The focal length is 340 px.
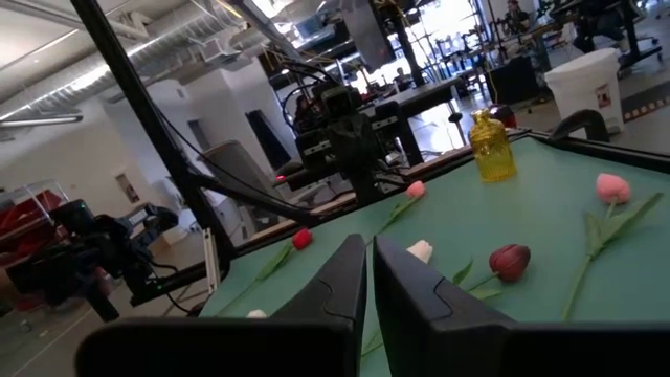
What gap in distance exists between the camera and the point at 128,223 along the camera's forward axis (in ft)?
2.743

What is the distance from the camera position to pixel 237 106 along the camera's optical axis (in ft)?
17.621

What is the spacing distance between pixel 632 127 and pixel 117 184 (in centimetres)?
602.5

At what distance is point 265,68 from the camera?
5.267 meters

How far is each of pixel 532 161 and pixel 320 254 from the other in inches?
16.62

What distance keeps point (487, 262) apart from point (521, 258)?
0.057m

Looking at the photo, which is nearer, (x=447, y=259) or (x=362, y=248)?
(x=362, y=248)

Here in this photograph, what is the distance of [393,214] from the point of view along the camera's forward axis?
0.649 m

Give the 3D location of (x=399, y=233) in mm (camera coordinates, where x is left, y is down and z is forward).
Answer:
(-104, 73, 582)

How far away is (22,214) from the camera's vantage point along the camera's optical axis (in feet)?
13.519

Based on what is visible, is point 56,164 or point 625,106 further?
point 56,164

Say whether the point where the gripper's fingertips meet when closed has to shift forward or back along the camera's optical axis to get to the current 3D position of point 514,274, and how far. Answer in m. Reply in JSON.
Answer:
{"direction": "forward", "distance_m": 0.244}

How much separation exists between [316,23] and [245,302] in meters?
5.164

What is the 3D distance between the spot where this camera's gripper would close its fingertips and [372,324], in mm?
320

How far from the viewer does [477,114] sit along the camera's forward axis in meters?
0.617

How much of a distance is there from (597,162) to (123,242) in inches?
38.08

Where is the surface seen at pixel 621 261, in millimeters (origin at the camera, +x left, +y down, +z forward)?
(-273, 69, 325)

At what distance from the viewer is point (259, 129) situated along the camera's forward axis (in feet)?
17.839

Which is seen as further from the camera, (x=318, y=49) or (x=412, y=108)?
(x=318, y=49)

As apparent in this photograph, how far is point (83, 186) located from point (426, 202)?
566.9 cm

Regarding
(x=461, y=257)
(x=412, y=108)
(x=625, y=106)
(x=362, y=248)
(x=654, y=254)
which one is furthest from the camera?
(x=625, y=106)

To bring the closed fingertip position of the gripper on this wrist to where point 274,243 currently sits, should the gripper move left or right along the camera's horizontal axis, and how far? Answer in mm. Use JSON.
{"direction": "left", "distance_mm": 156}

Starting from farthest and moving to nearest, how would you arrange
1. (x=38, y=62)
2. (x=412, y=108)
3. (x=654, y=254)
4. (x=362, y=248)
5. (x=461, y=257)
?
(x=38, y=62) > (x=412, y=108) > (x=461, y=257) > (x=654, y=254) > (x=362, y=248)

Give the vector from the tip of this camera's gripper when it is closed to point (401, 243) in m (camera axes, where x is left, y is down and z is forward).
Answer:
(-0.090, 0.067, 0.434)

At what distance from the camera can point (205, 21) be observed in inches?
164.37

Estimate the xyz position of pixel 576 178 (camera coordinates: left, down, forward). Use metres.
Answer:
(-0.350, -0.017, 0.496)

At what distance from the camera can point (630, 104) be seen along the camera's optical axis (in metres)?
2.940
